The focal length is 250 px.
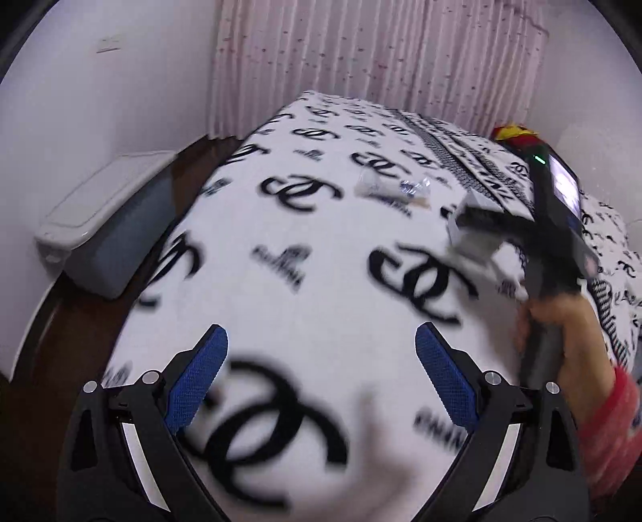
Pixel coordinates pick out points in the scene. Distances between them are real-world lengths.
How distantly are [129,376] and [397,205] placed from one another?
36.3cm

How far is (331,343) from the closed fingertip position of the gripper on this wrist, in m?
0.049

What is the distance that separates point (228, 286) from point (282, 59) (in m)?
2.182

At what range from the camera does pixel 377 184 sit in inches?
14.17

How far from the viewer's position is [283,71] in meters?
1.614

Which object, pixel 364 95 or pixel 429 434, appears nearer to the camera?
pixel 429 434

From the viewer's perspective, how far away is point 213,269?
0.209m

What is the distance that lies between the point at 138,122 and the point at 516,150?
2779mm

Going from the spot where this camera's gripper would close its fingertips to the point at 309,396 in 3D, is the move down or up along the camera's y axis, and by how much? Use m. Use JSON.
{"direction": "down", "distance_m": 0.053}

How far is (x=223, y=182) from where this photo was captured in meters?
0.325

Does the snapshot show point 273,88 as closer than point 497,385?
No

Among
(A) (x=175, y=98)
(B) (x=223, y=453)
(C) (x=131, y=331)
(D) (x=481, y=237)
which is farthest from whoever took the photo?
(A) (x=175, y=98)

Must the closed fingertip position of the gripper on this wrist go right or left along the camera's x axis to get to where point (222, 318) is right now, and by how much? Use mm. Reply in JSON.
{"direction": "left", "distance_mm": 77}

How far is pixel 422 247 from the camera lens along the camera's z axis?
264 mm

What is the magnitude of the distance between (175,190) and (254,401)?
1.504 m

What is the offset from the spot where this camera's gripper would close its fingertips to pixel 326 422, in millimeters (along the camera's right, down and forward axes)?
(2, 67, 1)

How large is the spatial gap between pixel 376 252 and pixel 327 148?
1.021 feet

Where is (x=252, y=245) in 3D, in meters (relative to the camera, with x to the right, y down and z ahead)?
(-0.069, -0.015, 0.236)

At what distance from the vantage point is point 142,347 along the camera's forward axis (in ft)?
0.496

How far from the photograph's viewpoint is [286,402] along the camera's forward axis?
13.8cm

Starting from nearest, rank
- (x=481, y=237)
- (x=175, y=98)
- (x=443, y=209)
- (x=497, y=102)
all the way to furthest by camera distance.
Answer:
(x=481, y=237), (x=443, y=209), (x=175, y=98), (x=497, y=102)

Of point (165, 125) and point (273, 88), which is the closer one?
point (165, 125)

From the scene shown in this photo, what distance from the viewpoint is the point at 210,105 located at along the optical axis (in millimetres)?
1700

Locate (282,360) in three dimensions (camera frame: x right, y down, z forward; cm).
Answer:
(-2.8, 6.8, 15.8)

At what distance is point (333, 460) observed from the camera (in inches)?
4.52

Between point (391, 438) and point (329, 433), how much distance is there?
4.1cm

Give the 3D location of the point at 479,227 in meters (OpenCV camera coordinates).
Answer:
(0.149, -0.031, 0.200)
